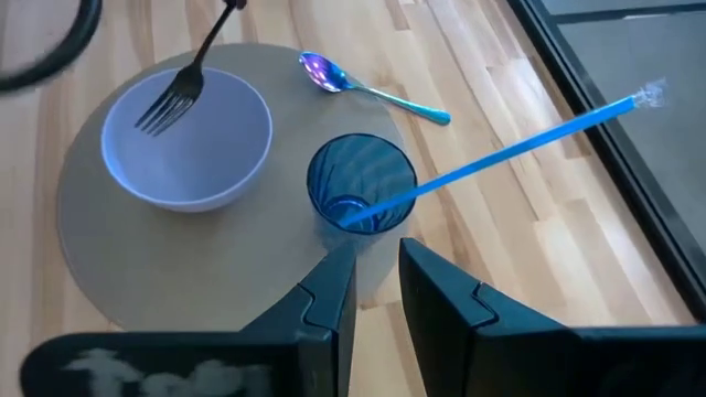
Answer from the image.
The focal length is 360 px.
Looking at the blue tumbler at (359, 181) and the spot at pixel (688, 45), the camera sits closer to the blue tumbler at (359, 181).
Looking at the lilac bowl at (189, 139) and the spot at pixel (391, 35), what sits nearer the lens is the lilac bowl at (189, 139).
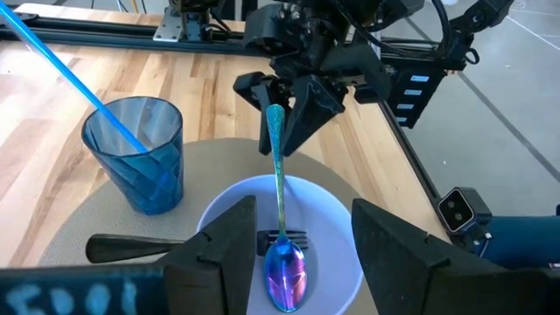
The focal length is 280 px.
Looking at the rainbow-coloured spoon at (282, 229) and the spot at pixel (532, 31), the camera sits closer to the rainbow-coloured spoon at (282, 229).
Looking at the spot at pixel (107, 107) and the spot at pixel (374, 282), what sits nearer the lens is the spot at pixel (374, 282).
